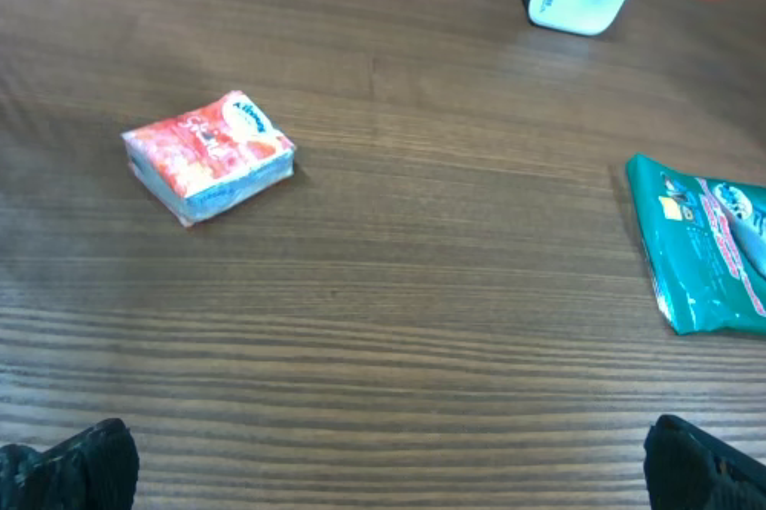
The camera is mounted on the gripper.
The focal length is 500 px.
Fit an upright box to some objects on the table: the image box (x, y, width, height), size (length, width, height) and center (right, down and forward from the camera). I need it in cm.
- red white tissue pack: [123, 92, 173, 135], [7.0, 5.4, 3.0], [-9.1, -4.8, 27.0] cm

